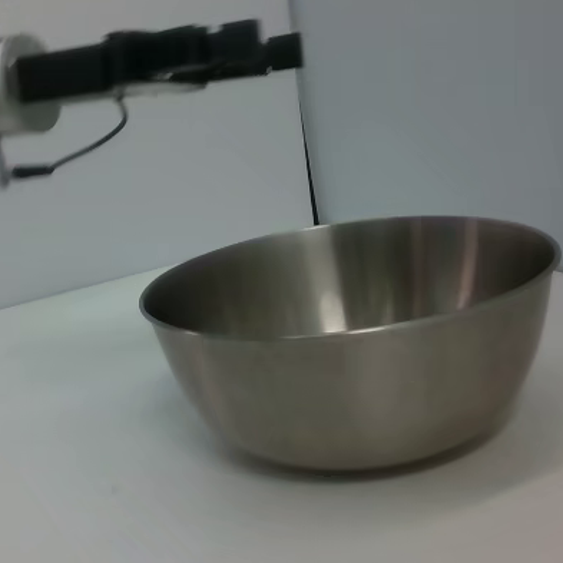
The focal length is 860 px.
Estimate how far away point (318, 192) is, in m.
0.982
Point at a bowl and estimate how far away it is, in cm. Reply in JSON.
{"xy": [358, 337], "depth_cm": 38.9}
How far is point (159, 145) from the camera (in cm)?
91.0
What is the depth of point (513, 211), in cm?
72.1
